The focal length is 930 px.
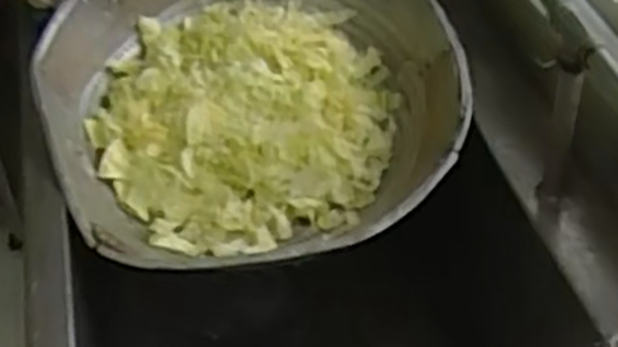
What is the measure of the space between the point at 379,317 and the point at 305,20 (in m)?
0.42

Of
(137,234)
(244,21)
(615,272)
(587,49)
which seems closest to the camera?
(587,49)

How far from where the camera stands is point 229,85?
111.7cm

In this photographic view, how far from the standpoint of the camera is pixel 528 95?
3.422 feet

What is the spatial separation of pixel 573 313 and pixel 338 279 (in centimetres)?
31.4

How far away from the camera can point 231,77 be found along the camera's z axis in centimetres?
111.7

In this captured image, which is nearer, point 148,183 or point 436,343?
point 148,183

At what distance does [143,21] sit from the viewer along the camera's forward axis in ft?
3.80

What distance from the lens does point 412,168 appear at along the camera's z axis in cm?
108.7

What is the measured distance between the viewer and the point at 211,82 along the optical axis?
1.14m

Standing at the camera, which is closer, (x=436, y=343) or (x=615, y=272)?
(x=615, y=272)

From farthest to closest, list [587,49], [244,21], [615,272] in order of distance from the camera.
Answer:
[244,21]
[615,272]
[587,49]

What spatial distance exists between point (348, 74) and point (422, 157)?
16.1 centimetres

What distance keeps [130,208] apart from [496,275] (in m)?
0.48

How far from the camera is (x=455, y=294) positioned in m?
1.26

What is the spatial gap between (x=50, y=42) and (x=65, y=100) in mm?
75

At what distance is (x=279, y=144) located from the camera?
1.09 m

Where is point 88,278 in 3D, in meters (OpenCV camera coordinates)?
(-0.326, 0.155, 1.380)

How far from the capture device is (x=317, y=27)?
119.6cm

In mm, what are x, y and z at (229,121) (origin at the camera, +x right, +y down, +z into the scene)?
(-92, -61, 1087)

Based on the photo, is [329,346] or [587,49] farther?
[329,346]

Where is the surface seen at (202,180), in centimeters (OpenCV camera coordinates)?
(-12.2, 0.8, 106.9)

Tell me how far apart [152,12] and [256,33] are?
136mm
